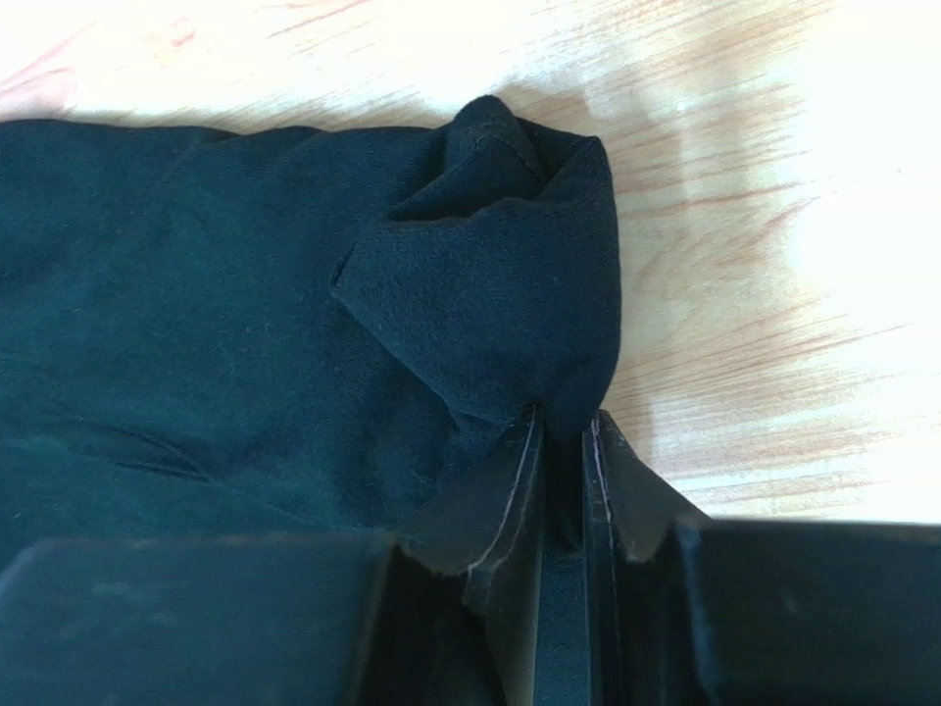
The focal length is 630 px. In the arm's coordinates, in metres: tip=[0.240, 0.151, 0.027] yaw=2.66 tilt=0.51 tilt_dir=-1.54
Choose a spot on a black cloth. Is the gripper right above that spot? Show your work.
Black cloth: pixel (267, 315)
Spot straight below the gripper: (575, 391)
Offset right in the image: about -0.080 m
Offset up in the image: about 0.019 m
Image right, in the arm's axes = (cos(yaw), sin(yaw)) = (cos(2.66), sin(2.66)) = (-0.886, 0.463)
Image up, in the arm's axes = (-sin(yaw), cos(yaw)) = (-0.463, -0.886)
Move = offset right * image right + offset up * image up = -0.080 * (-0.886, 0.463) + 0.019 * (-0.463, -0.886) = (0.062, -0.054) m
New position = tip + move = (0.240, 0.151) + (0.062, -0.054) = (0.302, 0.097) m
Distance to move = sqrt(0.062^2 + (-0.054)^2) = 0.082 m
Lined up (within 0.02 m)? 0.082 >= 0.02, so no
